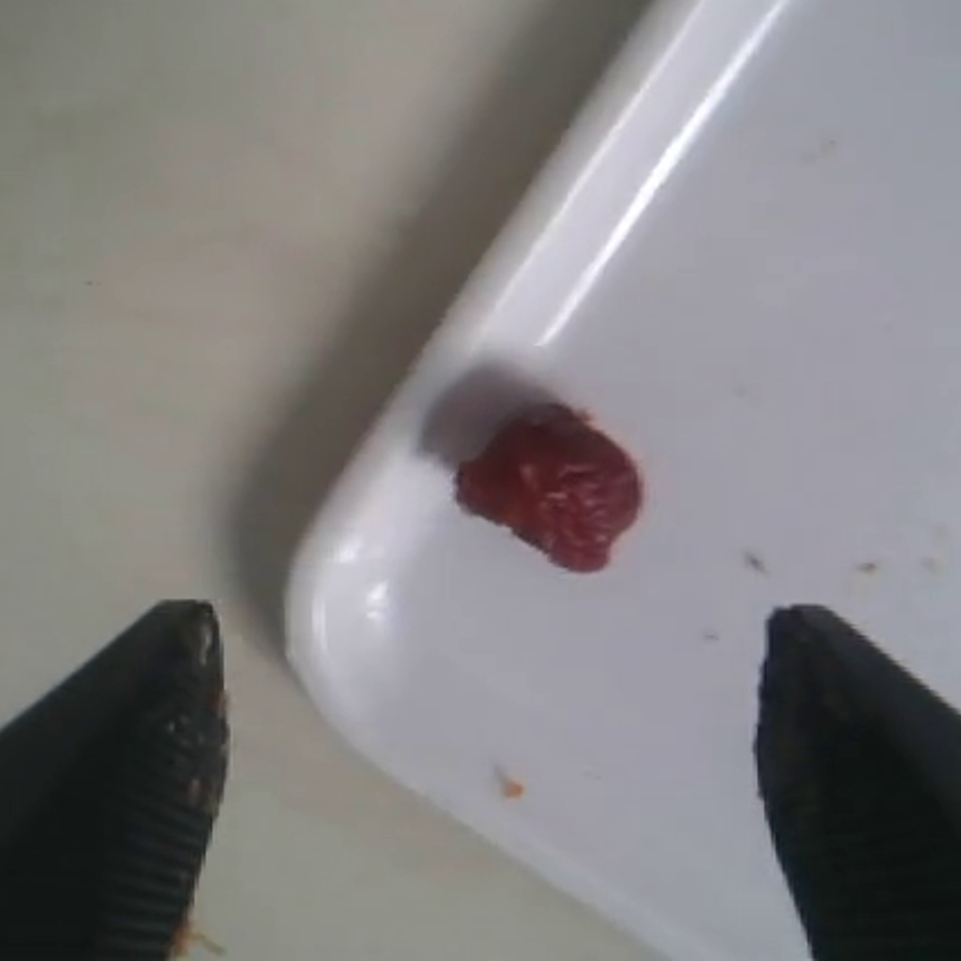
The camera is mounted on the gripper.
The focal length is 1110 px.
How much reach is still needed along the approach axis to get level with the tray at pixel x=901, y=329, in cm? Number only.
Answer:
7.3
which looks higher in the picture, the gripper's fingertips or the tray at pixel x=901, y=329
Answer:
the tray at pixel x=901, y=329
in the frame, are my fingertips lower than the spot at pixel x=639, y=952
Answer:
no
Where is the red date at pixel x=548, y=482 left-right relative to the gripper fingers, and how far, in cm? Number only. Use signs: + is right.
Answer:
+1.0
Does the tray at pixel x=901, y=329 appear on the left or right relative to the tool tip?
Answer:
right
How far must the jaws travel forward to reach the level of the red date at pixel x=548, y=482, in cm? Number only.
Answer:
5.5
